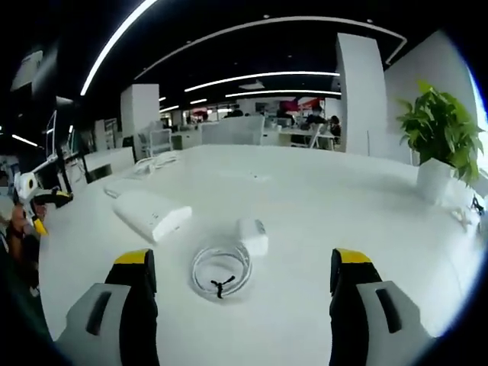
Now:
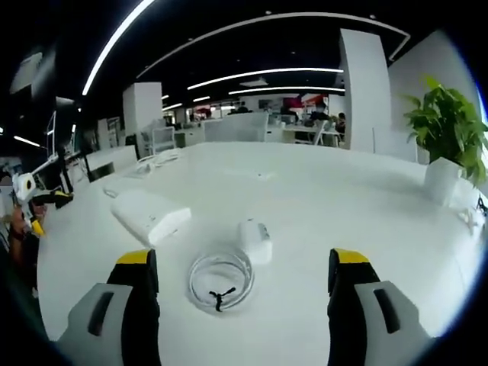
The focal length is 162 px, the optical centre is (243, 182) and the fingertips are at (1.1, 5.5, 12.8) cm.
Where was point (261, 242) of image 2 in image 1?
[258, 235]
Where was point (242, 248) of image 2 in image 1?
[241, 242]
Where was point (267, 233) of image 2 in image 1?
[263, 228]
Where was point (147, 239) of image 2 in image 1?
[151, 235]
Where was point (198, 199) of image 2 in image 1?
[197, 199]
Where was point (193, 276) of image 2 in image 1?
[196, 267]
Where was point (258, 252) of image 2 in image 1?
[255, 245]
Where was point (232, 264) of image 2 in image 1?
[231, 256]
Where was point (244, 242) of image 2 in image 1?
[242, 236]
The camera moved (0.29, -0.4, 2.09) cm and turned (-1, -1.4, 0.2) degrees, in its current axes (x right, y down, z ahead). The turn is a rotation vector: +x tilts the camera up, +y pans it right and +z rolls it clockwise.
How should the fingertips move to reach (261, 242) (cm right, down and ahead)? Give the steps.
In image 1: (258, 235)
Lens distortion: small
With the camera's turn undone = (258, 235) rotated by (1, 1.4, -0.2) degrees = (262, 232)
Shift in y = 232 - 242 = -10 px
Pixels from centre = 232 - 182 = 50 px
Depth = (focal length * move down - pixels from centre * move ahead) / shift = (162 * (-0.4) - 50 * 2.09) / (-10) = (-64.8 - 104.5) / (-10) = -169.3 / (-10) = 16.9 cm
Right of the camera: about 2.0 cm
Down from the camera: about 6.6 cm
Offset = (right, down, depth) - fingertips = (2.0, 6.6, 16.9) - (1.1, 5.5, 12.8) = (0.9, 1.1, 4.1) cm
Between the fingers? no
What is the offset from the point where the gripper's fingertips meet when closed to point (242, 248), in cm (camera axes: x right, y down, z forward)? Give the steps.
In image 1: (241, 242)
Lens distortion: too large to triangulate
Depth by eye: about 15.8 cm
Right of the camera: about -0.1 cm
Down from the camera: about 6.9 cm
Offset = (right, down, depth) - fingertips = (-0.1, 6.9, 15.8) - (1.1, 5.5, 12.8) = (-1.2, 1.4, 3.0) cm
Between the fingers? no
